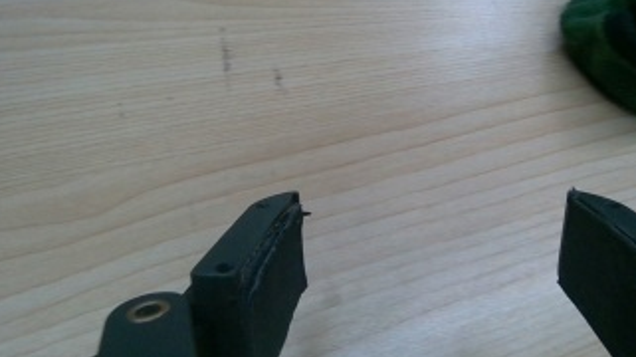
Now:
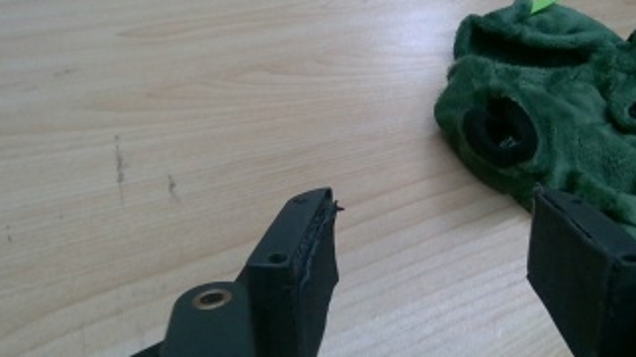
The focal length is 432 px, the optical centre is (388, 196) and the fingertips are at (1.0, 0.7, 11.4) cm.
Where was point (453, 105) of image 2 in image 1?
[584, 13]
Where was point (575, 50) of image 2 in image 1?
out of view
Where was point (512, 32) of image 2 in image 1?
out of view
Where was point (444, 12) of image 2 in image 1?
out of view
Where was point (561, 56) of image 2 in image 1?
out of view
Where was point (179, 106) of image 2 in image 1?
[284, 4]
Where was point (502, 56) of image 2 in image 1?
out of view
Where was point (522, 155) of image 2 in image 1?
out of view
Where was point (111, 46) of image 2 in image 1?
out of view
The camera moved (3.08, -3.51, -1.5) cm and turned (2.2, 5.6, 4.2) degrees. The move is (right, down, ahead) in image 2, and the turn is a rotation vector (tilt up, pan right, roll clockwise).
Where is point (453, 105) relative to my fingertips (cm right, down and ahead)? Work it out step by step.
Match in image 1: (584, 13)
Lens distortion: small
Without the rotation = (584, 13) rotated by (-2.2, -5.6, -4.2) degrees = (520, 27)
Shift in y = 27 - 105 = -78 px
Pixels from centre = 27 - 196 = -169 px
Depth = (focal length × move down - pixels from centre × move ahead) / shift = (432 × (-3.51) - (-169) × (-1.5)) / (-78) = (-1516.32 - 253.5) / (-78) = -1769.82 / (-78) = 22.7 cm
Right of the camera = (x - centre x) × depth / focal length = (453 - 388) × 22.7 / 432 = 3.4 cm
Down from the camera = (y - centre y) × depth / focal length = (105 - 196) × 22.7 / 432 = -4.8 cm
Offset = (right, down, depth) - fingertips = (3.4, -4.8, 22.7) - (1.0, 0.7, 11.4) = (2.4, -5.5, 11.3) cm
Between the fingers? no
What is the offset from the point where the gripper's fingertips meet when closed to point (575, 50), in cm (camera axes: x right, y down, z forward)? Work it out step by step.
Match in image 1: out of view, so can't triangulate
Depth ≈ 26.8 cm
Right of the camera = (x - centre x) × depth / focal length = (575 - 388) × 26.8 / 432 = 11.6 cm
Down from the camera = (y - centre y) × depth / focal length = (50 - 196) × 26.8 / 432 = -9.1 cm
Offset = (right, down, depth) - fingertips = (11.6, -9.1, 26.8) - (1.0, 0.7, 11.4) = (10.6, -9.8, 15.4) cm
Between the fingers? no
